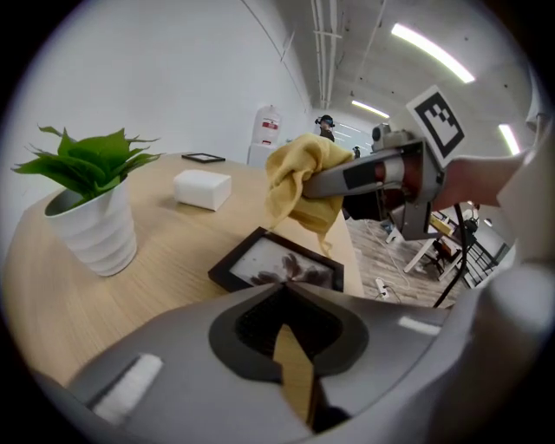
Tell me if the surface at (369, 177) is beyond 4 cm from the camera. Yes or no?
yes
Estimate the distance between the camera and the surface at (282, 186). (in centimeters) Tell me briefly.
Depth: 12.3 cm.
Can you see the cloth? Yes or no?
yes
